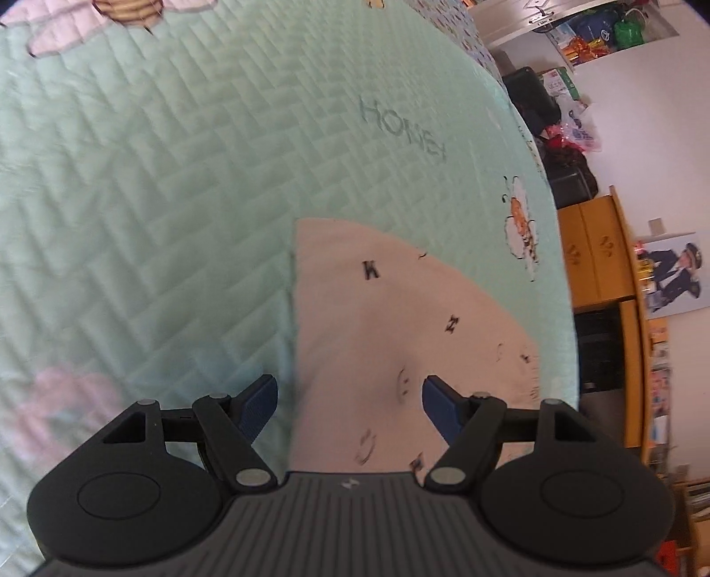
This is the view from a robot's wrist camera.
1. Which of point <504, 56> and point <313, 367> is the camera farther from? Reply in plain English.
Point <504, 56>.
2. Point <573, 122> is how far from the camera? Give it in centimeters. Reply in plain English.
Its depth is about 132.0 centimetres.
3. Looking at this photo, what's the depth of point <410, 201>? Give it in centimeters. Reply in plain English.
I'd estimate 23.6 centimetres.
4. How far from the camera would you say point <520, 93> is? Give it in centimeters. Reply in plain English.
That's 118.9 centimetres.
